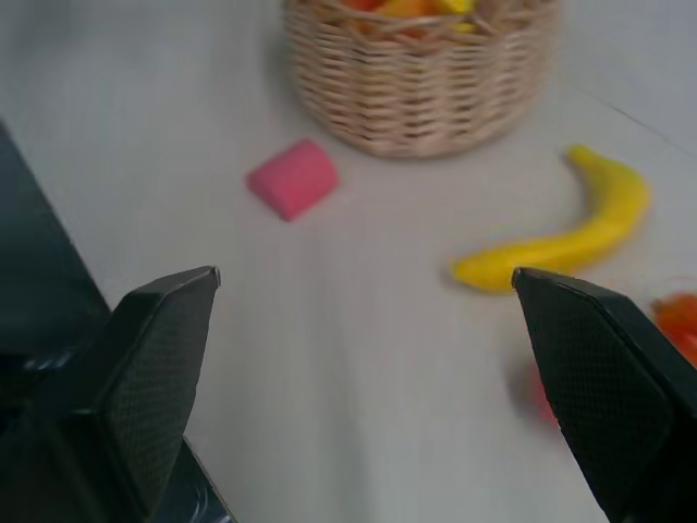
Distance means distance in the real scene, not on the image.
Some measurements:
As the crow flies, the spot at pixel 429,73 to the spot at pixel 112,284 is 238 mm.
Judging by eye, the spot at pixel 333,34 is 251 mm from the camera.
The spot at pixel 429,73 is at a depth of 254 mm.
The distance between the lens and the spot at pixel 378,211 is 296 mm.
The range from the camera to the spot at pixel 112,284 is 276 mm.
